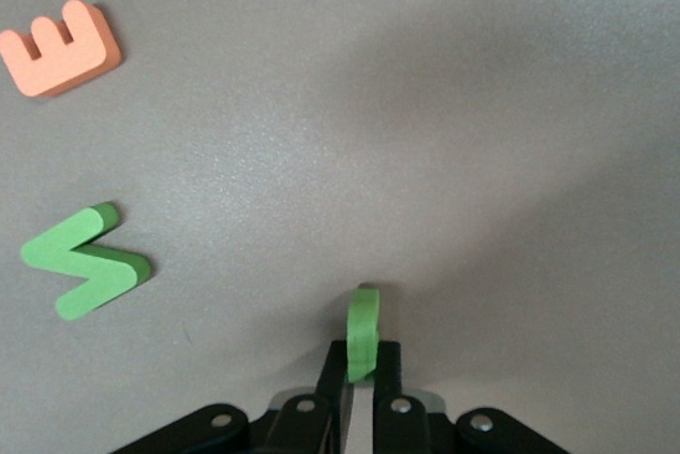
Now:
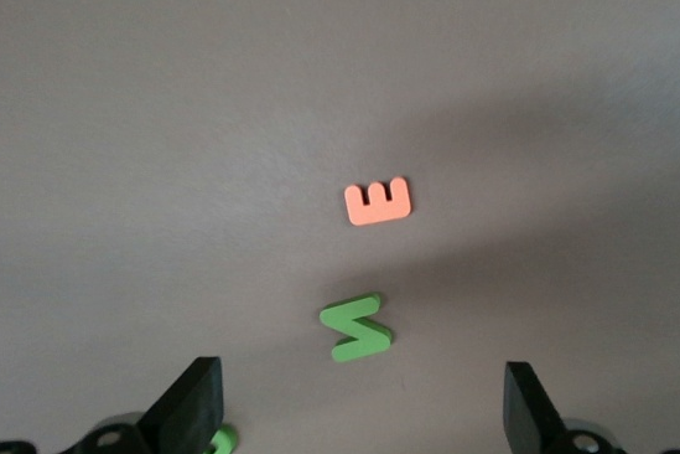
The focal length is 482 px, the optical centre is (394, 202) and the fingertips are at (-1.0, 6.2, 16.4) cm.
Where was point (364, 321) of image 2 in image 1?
[91, 250]
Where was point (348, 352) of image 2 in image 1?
[80, 302]
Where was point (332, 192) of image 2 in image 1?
out of view
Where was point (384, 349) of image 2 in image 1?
[133, 286]
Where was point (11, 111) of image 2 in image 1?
out of view
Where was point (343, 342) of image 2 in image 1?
[68, 289]
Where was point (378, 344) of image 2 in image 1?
[121, 280]
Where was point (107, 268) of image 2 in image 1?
out of view
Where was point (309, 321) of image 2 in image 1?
[6, 265]
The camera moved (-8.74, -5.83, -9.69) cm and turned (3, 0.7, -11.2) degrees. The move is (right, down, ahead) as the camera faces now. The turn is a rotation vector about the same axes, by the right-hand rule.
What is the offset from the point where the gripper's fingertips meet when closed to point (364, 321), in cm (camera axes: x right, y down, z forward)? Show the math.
Match in image 1: (91, 250)
Lens distortion: small
Corrected for the turn = (91, 250) rotated by (-3, -0.7, 11.2) degrees = (76, 215)
Disparity in x = 76 - 364 = -288 px
Pixels from centre = 76 - 394 = -318 px
Depth = (focal length * move right - pixels from centre * move ahead) / disparity = (482 * (-8.74) - (-318) * (-9.69)) / (-288) = (-4212.68 - 3081.42) / (-288) = -7294.1 / (-288) = 25.3 cm
Right of the camera = (x - centre x) * depth / focal length = (364 - 394) * 25.3 / 482 = -1.6 cm
Down from the camera = (y - centre y) * depth / focal length = (321 - 202) * 25.3 / 482 = 6.2 cm
From the fingertips = (right, down, depth) - fingertips = (-1.6, 6.2, 25.3) - (-1.0, 6.2, 16.4) = (-0.6, 0.0, 8.9) cm
Would the fingertips close on that exact spot? no
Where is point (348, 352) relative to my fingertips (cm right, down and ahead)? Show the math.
Match in image 1: (80, 302)
Lens distortion: small
Corrected for the turn = (80, 302) rotated by (-3, -0.7, 11.2) degrees = (52, 264)
Disparity in x = 52 - 348 = -296 px
Pixels from centre = 52 - 394 = -342 px
Depth = (focal length * move right - pixels from centre * move ahead) / disparity = (482 * (-8.74) - (-342) * (-9.69)) / (-296) = (-4212.68 - 3313.98) / (-296) = -7526.66 / (-296) = 25.4 cm
Right of the camera = (x - centre x) * depth / focal length = (348 - 394) * 25.4 / 482 = -2.4 cm
Down from the camera = (y - centre y) * depth / focal length = (352 - 202) * 25.4 / 482 = 7.9 cm
From the fingertips = (right, down, depth) - fingertips = (-2.4, 7.9, 25.4) - (-1.0, 6.2, 16.4) = (-1.4, 1.7, 9.0) cm
Would the fingertips close on that exact spot? no
